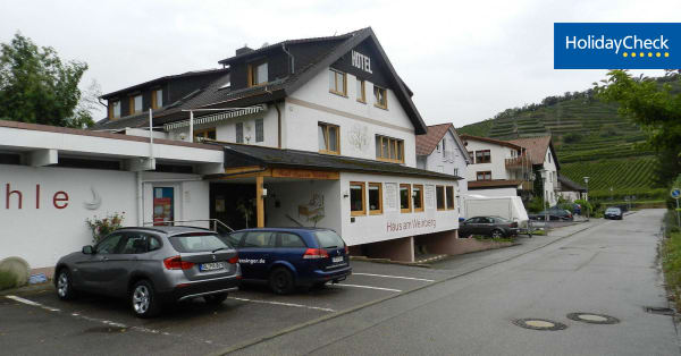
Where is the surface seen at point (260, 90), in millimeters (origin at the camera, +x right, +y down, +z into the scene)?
(-3397, -3734, 20766)

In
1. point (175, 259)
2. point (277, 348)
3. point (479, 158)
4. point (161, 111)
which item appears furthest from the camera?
point (479, 158)

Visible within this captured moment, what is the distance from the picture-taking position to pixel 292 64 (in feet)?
69.1

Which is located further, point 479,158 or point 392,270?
point 479,158

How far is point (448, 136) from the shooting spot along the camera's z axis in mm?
41188

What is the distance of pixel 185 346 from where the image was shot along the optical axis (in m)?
6.87

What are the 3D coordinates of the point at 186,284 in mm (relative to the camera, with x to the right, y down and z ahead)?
(-2576, 1778, 8195)

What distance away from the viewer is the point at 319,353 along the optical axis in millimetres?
6535

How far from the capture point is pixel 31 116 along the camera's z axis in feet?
83.4

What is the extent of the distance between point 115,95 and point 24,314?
2259 cm

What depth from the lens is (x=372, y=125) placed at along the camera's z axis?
24984 millimetres

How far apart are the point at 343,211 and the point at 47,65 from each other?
2027 cm

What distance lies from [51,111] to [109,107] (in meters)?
3.62

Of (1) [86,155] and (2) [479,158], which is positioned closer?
(1) [86,155]

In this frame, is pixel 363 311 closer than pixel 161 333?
No

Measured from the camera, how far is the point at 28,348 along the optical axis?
22.3 ft

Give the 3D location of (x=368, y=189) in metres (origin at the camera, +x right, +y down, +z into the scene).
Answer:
(1.10, 0.47, 19.33)

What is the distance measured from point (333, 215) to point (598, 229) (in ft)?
93.1

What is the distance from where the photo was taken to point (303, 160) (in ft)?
54.7

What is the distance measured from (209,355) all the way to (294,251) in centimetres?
457

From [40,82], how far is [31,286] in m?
18.2

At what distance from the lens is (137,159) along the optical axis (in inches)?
546

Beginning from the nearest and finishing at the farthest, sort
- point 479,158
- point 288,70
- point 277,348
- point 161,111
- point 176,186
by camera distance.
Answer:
point 277,348
point 176,186
point 288,70
point 161,111
point 479,158
